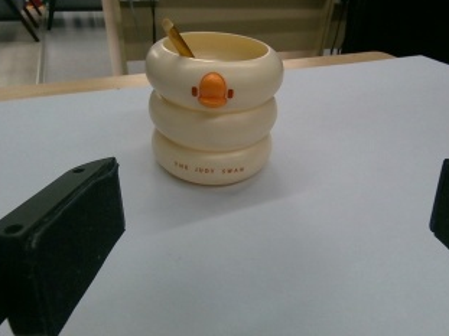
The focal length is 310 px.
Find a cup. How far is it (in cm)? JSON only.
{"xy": [212, 108], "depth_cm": 20.9}
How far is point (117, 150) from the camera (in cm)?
28.5
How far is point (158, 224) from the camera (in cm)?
21.7
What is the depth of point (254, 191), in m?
0.25
